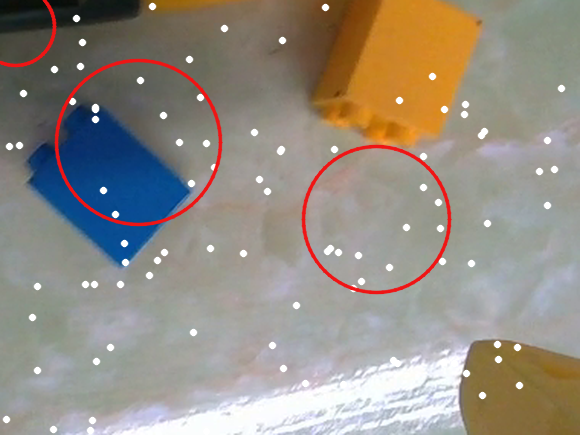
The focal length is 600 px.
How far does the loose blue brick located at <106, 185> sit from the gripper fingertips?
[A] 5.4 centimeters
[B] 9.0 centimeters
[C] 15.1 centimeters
B
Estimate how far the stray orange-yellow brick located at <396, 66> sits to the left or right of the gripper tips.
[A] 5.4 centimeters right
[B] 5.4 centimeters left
A
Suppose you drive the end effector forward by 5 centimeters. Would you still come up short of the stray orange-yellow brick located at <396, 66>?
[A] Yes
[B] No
A
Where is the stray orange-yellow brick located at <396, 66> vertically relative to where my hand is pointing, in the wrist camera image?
0.7 centimeters up
